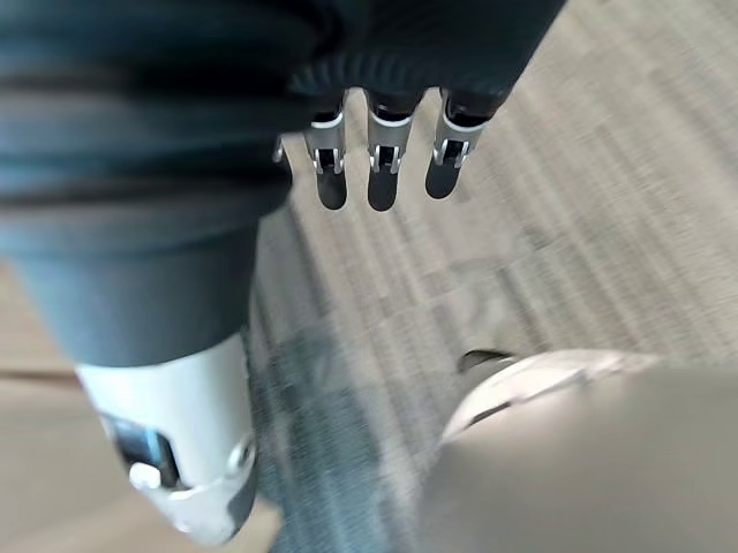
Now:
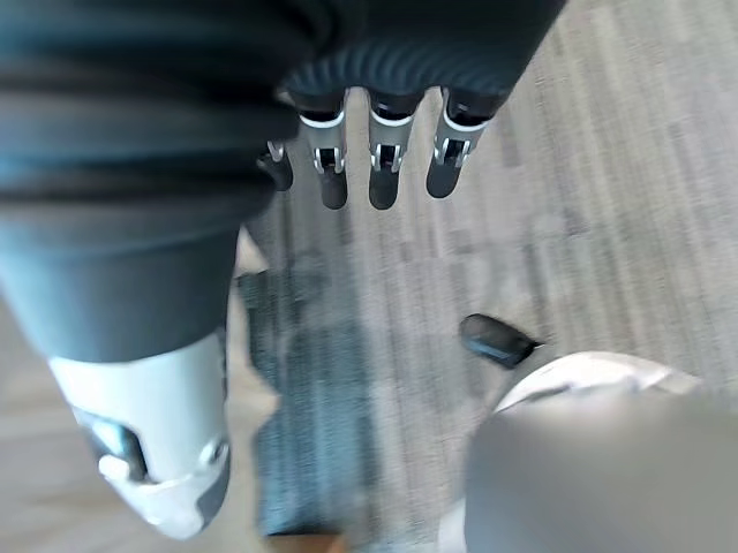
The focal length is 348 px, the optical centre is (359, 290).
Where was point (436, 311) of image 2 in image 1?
[431, 360]
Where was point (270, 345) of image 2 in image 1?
[267, 445]
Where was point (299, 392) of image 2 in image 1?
[307, 491]
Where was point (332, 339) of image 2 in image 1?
[331, 419]
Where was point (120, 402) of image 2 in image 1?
on the gripper
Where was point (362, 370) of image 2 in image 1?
[370, 445]
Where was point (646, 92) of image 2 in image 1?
[563, 107]
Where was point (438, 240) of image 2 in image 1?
[413, 287]
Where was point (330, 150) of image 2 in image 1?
on the gripper
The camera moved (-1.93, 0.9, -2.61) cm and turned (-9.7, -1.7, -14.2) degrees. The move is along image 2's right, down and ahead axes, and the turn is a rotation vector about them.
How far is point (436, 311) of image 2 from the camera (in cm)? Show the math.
Match in image 1: (431, 360)
Lens distortion: small
With the camera's turn undone = (431, 360) rotated by (9.7, 1.7, 14.2) degrees = (428, 317)
Disparity in x = 428 - 436 = -8 px, too small to triangulate
Estimated depth: about 60.7 cm
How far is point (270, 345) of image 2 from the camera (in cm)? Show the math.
Match in image 1: (267, 445)
Lens distortion: small
With the camera's turn undone = (267, 445) rotated by (9.7, 1.7, 14.2) degrees = (256, 355)
Disparity in x = 256 - 270 = -14 px
Pixels from centre = 256 - 359 = -103 px
Depth = (focal length * move right - pixels from centre * move ahead) / disparity = (348 * (-1.93) - (-103) * (-2.61)) / (-14) = (-671.64 - 268.83) / (-14) = -940.47 / (-14) = 67.2 cm
